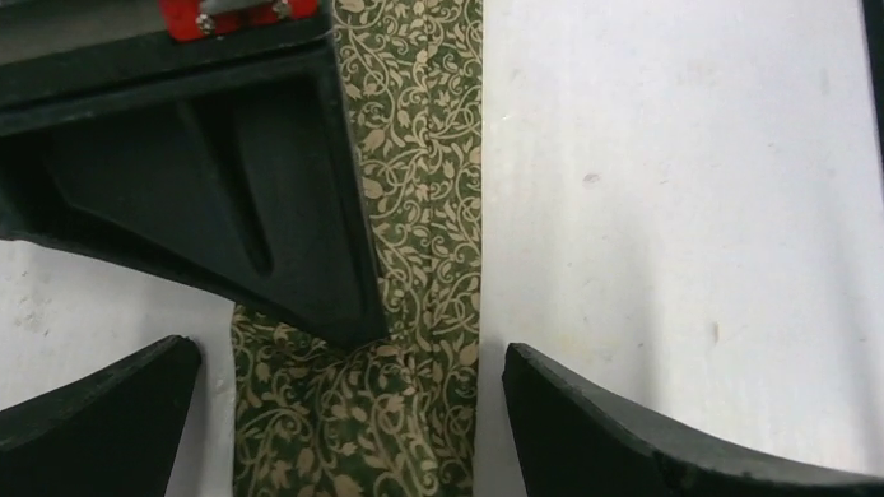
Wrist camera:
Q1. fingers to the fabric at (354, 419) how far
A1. 2.7 centimeters.

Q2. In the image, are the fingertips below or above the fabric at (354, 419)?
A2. Above.

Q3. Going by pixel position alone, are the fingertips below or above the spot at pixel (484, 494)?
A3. Above.

